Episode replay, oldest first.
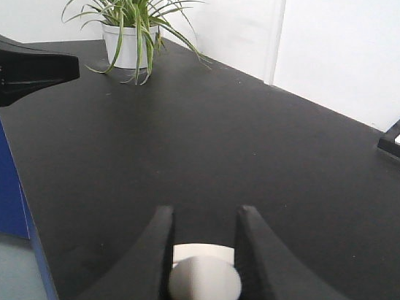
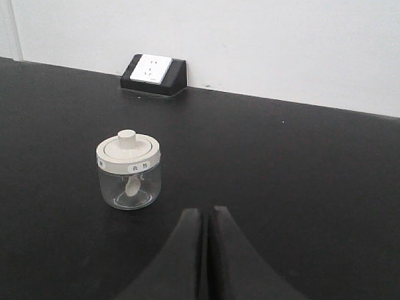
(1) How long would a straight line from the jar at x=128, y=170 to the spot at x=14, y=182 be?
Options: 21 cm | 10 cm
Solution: 21 cm
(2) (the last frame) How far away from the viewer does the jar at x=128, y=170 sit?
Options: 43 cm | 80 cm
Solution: 43 cm
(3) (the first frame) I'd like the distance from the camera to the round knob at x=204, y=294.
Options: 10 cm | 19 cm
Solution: 10 cm
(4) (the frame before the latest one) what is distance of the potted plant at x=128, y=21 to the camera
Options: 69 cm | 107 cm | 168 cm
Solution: 107 cm
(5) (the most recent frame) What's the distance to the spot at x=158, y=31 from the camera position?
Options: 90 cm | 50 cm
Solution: 90 cm
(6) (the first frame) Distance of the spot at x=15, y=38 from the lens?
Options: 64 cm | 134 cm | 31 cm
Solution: 134 cm
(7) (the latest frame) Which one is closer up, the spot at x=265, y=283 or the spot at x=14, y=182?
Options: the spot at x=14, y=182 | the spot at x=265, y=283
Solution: the spot at x=265, y=283
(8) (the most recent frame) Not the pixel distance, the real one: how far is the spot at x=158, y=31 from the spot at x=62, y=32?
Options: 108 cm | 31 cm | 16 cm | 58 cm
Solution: 31 cm
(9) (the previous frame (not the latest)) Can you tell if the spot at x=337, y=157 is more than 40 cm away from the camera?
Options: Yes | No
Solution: Yes
